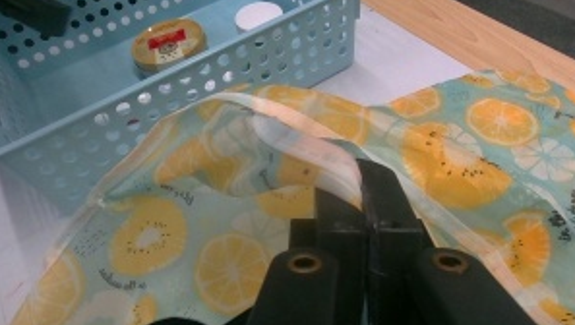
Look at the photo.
Query: depth check: the spot at pixel column 568, row 33 beyond the bag near column 506, row 155?
Result: yes
Query: Report the depth value at the spot at pixel column 45, row 240.
Result: 310 mm
Query: What is the Euclidean distance between the spot at pixel column 411, row 2 and the bag near column 506, row 155?
Result: 253 mm
Query: How much extra distance from the camera does the spot at pixel column 419, row 6 have compared with the spot at pixel column 351, row 293?
Result: 381 mm
Query: Please tell me the depth of the spot at pixel column 411, row 2 as seen from the camera.
Result: 469 mm
Query: How far is the spot at pixel column 504, row 157 away from the spot at pixel column 419, row 6?
Result: 244 mm
Query: How far away does the spot at pixel column 504, row 157 sit from the point where this was shot?
Result: 286 mm
Query: What distance is the spot at pixel column 483, row 291 from the camera at?
Result: 62 mm
